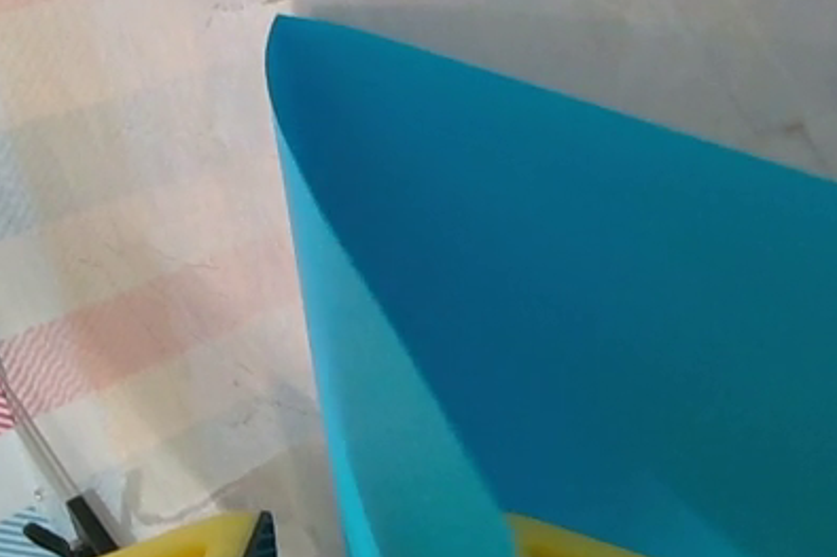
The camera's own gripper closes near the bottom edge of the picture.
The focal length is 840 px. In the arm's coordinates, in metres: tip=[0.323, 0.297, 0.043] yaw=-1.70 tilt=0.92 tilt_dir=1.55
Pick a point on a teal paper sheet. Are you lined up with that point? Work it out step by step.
Teal paper sheet: pixel (624, 331)
Going straight down, the gripper lands at: (503, 463)
Offset right in the picture ≈ 0.010 m
Offset up in the picture ≈ 0.023 m
Picture right, in the arm's axes = (cos(yaw), sin(yaw)) = (cos(-1.70), sin(-1.70)) = (-0.129, -0.992)
Picture up, in the arm's axes = (-sin(yaw), cos(yaw)) = (0.992, -0.129)
Move = offset right * picture right + offset up * picture up = 0.010 * (-0.129, -0.992) + 0.023 * (0.992, -0.129) = (0.022, -0.013) m
Target = tip + move = (0.323, 0.297) + (0.022, -0.013) = (0.345, 0.284) m
Distance to move = sqrt(0.022^2 + (-0.013)^2) = 0.026 m
Lined up (within 0.02 m)? 0.026 >= 0.02, so no
